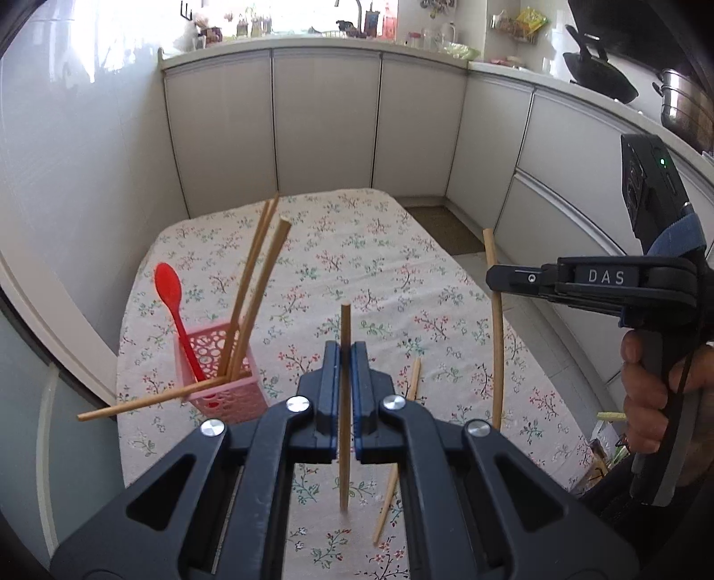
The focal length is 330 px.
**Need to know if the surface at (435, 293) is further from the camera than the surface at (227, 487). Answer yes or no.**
Yes.

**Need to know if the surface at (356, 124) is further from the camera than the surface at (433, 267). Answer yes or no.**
Yes.

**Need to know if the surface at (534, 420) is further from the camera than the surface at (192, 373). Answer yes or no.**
Yes.

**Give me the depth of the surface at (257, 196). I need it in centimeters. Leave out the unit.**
102.5

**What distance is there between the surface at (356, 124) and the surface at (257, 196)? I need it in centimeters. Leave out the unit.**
48.1

